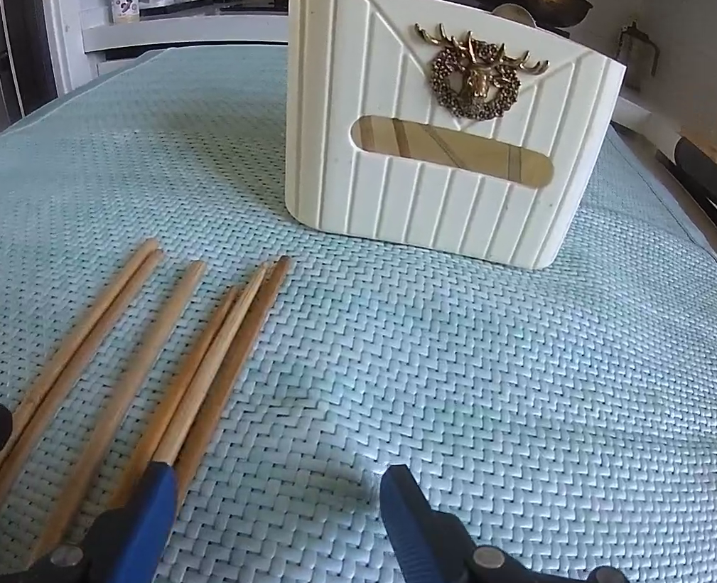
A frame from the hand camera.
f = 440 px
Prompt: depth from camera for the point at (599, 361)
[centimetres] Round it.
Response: 19 centimetres.

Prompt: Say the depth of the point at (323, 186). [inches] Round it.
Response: 8 inches.

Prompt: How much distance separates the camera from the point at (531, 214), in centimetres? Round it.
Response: 21 centimetres.

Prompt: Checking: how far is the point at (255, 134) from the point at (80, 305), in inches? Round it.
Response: 8 inches.

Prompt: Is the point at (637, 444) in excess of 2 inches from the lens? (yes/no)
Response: Yes.

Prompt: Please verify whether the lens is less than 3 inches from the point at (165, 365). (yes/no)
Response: No.

